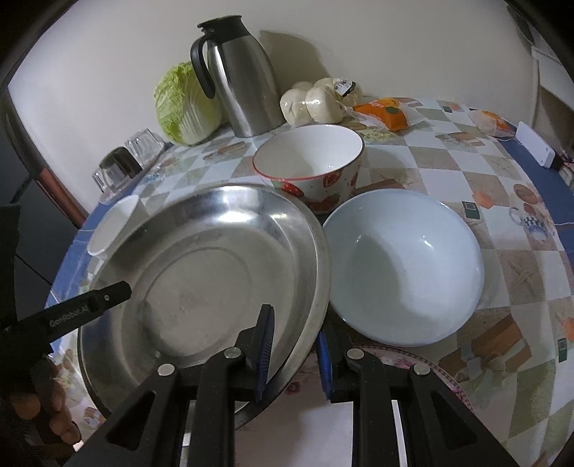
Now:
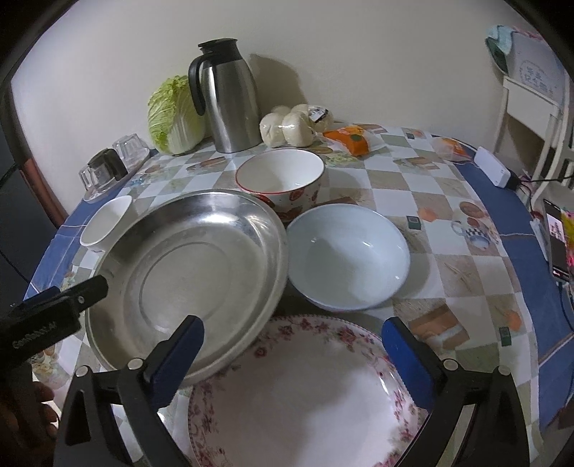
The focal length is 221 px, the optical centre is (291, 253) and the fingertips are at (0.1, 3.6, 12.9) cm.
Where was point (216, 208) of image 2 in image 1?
[233, 205]
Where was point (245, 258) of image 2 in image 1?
[270, 267]
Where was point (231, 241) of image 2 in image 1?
[252, 245]
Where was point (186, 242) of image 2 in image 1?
[198, 247]
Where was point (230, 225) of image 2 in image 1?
[251, 225]
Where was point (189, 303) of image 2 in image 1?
[199, 324]
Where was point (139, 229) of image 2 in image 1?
[144, 233]
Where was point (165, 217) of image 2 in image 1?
[174, 217]
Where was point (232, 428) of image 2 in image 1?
out of view
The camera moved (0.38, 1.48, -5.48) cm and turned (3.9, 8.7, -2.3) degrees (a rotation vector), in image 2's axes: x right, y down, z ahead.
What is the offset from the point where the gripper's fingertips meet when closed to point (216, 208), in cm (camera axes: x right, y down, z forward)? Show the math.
In image 1: (233, 205)
Lens distortion: too large to triangulate
Estimated depth ~ 25.1 cm
Right of the camera ~ -9.0 cm
Down from the camera ~ -5.4 cm
From the fingertips = (right, down, depth) - fingertips = (-9.0, -5.4, 25.1) - (0.1, 3.6, 12.9) = (-9.1, -9.0, 12.2) cm
Between the fingers? no
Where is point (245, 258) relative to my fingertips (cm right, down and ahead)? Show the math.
In image 1: (270, 267)
Lens distortion: small
Corrected for the turn = (270, 267) rotated by (-3.9, -8.7, 2.3) degrees = (234, 281)
Parallax in y = 281 - 258 = 23 px
Pixels from centre = 281 - 253 = 28 px
Depth = (focal length * move down - pixels from centre * move ahead) / parallax = (221 * 1.48 - 28 * (-5.48)) / 23 = (327.08 - (-153.44)) / 23 = 480.52 / 23 = 20.9 cm
Right of the camera = (x - centre x) * depth / focal length = (245 - 291) * 20.9 / 221 = -4.4 cm
Down from the camera = (y - centre y) * depth / focal length = (258 - 253) * 20.9 / 221 = 0.5 cm
From the fingertips = (right, down, depth) - fingertips = (-4.4, 0.5, 20.9) - (0.1, 3.6, 12.9) = (-4.5, -3.1, 8.0) cm
Between the fingers? no
